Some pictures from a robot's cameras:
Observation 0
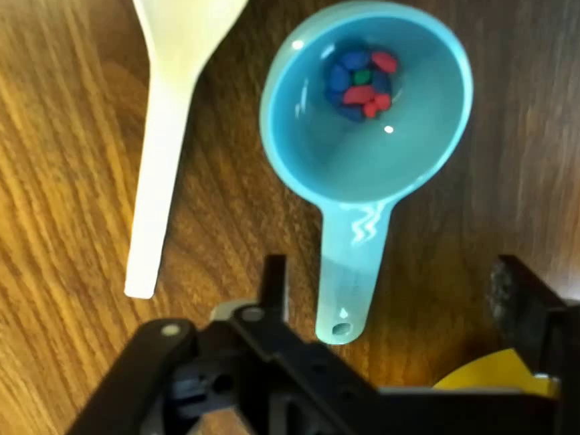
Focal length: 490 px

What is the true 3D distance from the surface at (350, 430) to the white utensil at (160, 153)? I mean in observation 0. around 118 mm
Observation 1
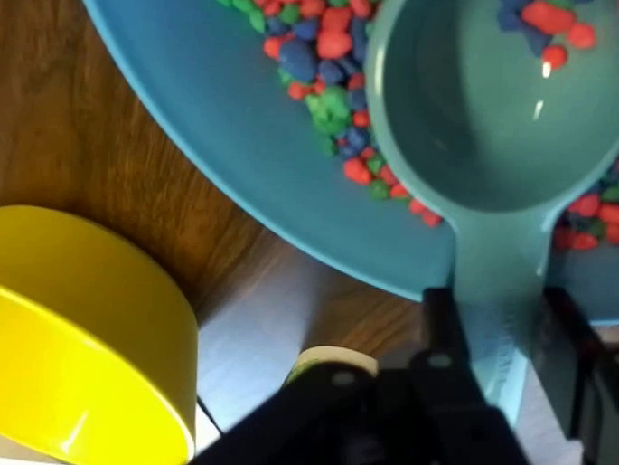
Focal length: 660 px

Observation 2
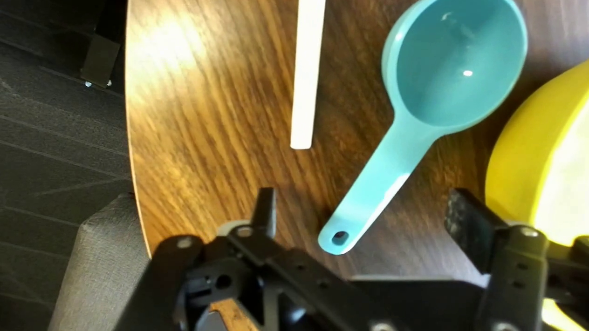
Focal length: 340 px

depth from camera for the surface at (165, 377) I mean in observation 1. around 290 mm
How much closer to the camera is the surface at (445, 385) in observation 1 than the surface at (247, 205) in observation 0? 75 mm
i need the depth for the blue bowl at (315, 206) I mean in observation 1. around 183 mm
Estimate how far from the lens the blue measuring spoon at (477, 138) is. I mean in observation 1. around 164 mm
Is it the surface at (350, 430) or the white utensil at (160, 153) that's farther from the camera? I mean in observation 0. the white utensil at (160, 153)
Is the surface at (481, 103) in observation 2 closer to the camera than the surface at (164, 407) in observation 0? no
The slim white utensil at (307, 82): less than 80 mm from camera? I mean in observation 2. no
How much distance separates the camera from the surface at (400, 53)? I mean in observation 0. around 156 mm
